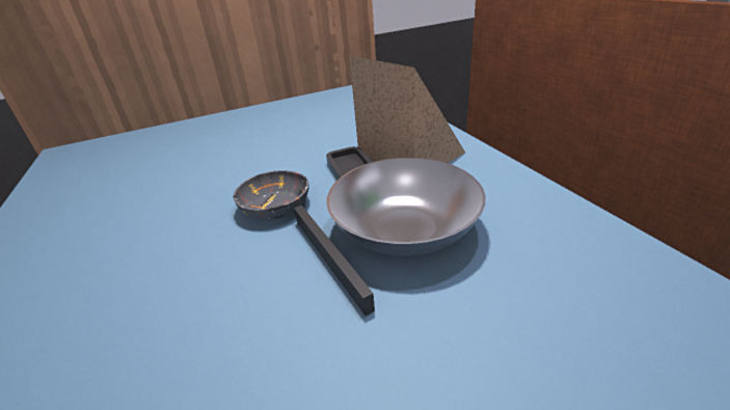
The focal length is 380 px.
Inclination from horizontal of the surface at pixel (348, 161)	1 degree
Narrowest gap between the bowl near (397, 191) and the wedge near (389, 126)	0.022 m
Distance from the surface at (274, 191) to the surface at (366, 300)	0.244 m
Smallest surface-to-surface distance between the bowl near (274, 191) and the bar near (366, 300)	0.005 m
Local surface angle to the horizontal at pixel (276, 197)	0 degrees
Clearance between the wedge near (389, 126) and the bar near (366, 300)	0.154 m
